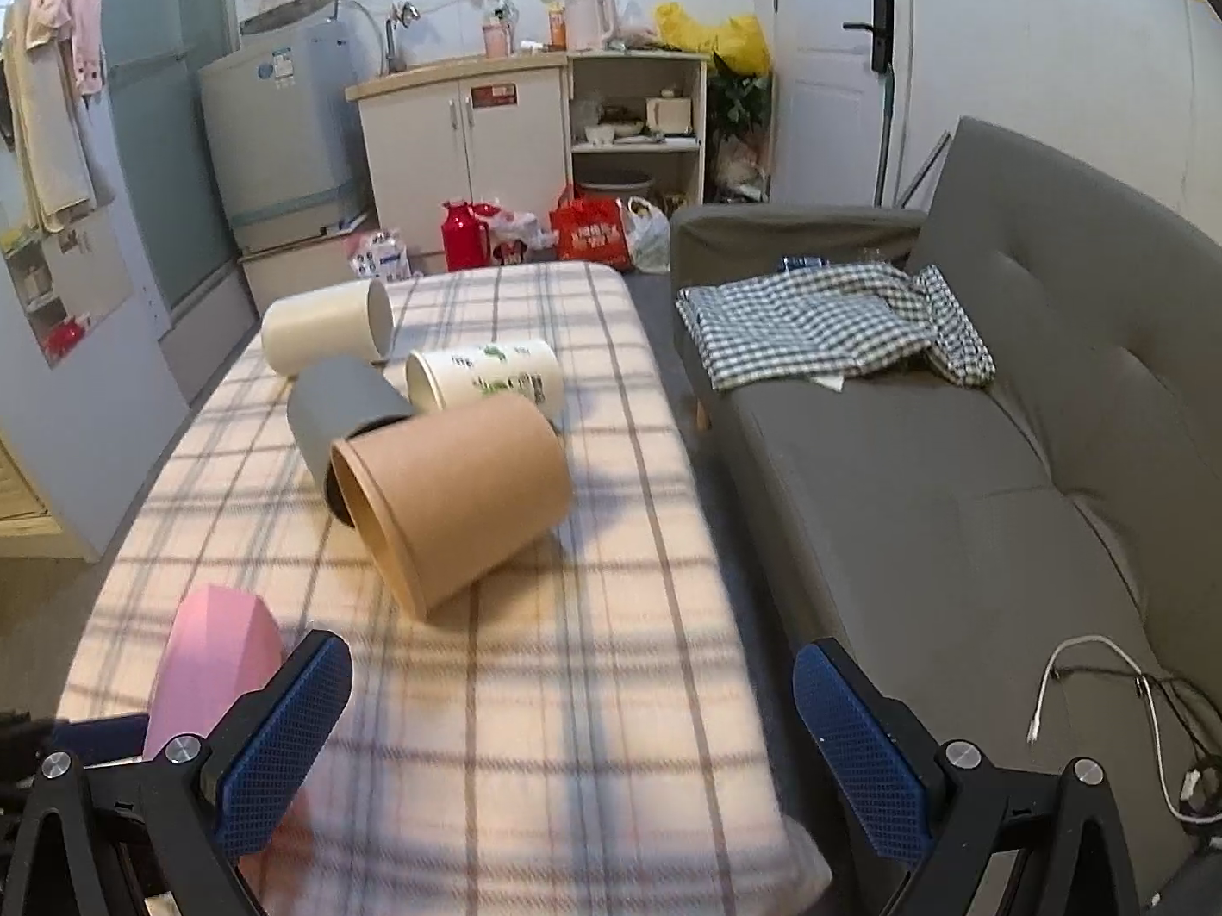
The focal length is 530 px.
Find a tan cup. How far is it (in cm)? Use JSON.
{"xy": [448, 494], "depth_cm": 20.7}
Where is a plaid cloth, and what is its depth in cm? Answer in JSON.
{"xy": [534, 813], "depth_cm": 17.7}
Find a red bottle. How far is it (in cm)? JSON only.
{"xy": [463, 229], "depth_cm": 143.3}
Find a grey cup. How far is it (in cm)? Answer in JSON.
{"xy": [343, 397], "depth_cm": 26.6}
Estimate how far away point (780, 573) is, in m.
0.581
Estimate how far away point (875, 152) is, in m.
1.065
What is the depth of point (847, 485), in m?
0.570
